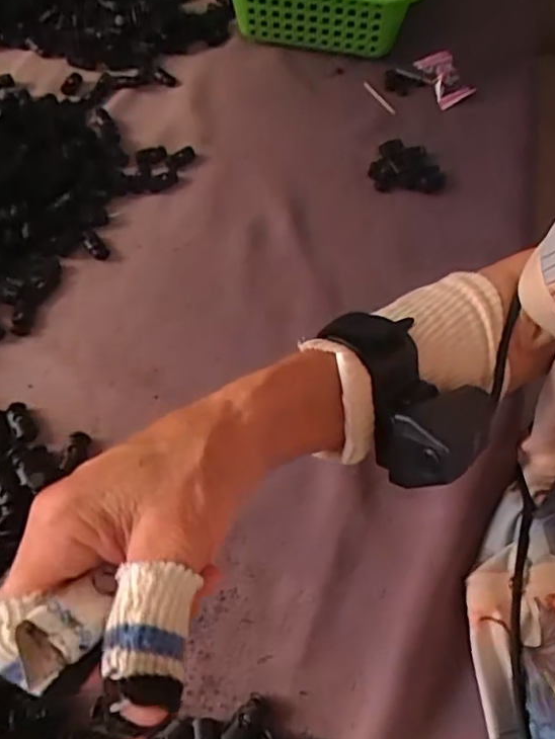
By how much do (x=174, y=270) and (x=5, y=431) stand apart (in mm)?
172

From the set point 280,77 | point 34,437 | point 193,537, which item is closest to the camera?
point 193,537

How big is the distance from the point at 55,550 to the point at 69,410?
229mm

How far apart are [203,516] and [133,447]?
37 millimetres

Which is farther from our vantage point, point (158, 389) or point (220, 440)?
point (158, 389)

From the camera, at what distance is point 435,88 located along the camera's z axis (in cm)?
63.6

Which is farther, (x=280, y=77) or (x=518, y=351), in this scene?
(x=280, y=77)

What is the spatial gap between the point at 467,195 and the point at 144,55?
368 mm

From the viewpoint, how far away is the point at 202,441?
0.727 ft

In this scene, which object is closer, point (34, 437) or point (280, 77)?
point (34, 437)

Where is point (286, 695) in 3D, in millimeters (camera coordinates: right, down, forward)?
(5, 172, 329)

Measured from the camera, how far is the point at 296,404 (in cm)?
26.1

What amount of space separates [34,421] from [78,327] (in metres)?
0.081

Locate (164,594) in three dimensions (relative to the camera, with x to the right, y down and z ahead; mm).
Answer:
(-35, 70, 196)

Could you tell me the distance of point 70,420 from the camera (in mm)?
415

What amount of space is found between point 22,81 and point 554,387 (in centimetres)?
57.2

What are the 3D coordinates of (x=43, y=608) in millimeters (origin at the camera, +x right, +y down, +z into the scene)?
(-72, 74, 195)

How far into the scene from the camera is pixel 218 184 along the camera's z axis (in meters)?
0.554

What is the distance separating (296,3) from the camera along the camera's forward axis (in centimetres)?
62.8

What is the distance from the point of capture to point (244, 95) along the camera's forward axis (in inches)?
24.56

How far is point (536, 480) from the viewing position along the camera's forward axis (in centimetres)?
37.8

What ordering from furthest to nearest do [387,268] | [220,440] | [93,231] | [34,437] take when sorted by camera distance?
[387,268] > [93,231] > [34,437] > [220,440]

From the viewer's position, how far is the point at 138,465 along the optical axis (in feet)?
0.711
